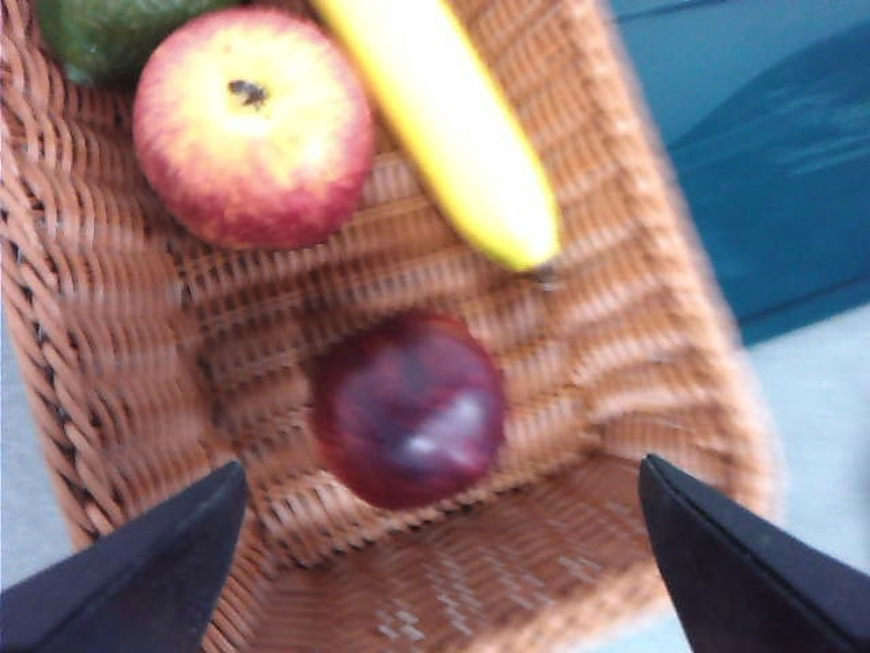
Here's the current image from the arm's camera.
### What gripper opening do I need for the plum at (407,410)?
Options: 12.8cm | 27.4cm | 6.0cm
6.0cm

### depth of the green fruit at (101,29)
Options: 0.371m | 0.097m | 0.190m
0.190m

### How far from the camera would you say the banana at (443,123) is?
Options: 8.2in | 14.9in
8.2in

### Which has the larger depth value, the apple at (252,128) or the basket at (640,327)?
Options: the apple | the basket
the basket

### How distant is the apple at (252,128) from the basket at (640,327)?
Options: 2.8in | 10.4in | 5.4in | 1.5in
5.4in

